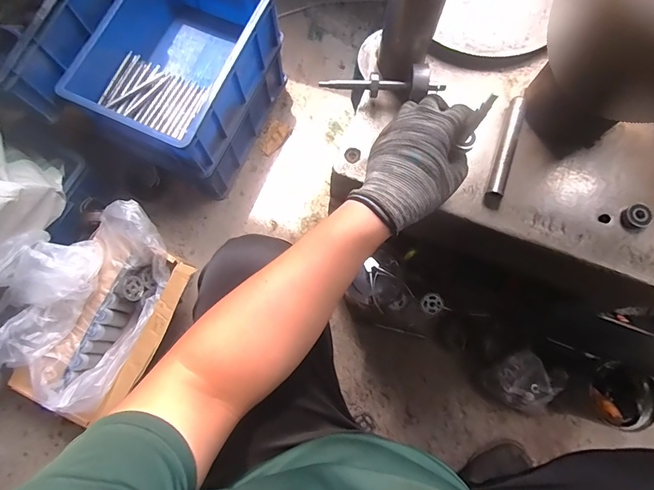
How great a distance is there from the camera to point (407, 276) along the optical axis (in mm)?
914

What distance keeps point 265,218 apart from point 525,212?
605 mm

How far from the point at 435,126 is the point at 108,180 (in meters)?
0.802

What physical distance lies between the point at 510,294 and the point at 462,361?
175 mm

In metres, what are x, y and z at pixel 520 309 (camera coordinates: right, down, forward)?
(0.406, 0.135, 0.858)

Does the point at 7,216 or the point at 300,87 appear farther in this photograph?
the point at 300,87

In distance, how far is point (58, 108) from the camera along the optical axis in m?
0.767

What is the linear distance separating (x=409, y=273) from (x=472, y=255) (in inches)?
5.49

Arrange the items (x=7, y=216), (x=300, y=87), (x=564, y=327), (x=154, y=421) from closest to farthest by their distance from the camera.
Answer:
(x=154, y=421) → (x=7, y=216) → (x=564, y=327) → (x=300, y=87)

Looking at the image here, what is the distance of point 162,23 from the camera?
0.883m

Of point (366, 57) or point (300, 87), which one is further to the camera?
point (300, 87)

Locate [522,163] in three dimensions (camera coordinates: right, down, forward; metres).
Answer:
(0.254, -0.107, 0.530)

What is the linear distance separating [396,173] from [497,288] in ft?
1.893

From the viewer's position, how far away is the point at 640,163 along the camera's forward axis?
0.530 metres

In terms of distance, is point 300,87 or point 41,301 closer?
point 41,301

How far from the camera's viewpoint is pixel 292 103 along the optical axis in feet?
3.409

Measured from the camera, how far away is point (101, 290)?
0.809m

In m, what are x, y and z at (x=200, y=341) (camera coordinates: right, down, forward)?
(-0.117, 0.089, 0.362)

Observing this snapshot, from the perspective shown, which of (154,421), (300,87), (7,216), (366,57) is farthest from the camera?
(300,87)

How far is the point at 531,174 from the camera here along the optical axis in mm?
529

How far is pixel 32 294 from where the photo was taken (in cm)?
76.6

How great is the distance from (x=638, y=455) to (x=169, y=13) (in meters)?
1.136

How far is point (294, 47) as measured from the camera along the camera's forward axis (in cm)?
106.3
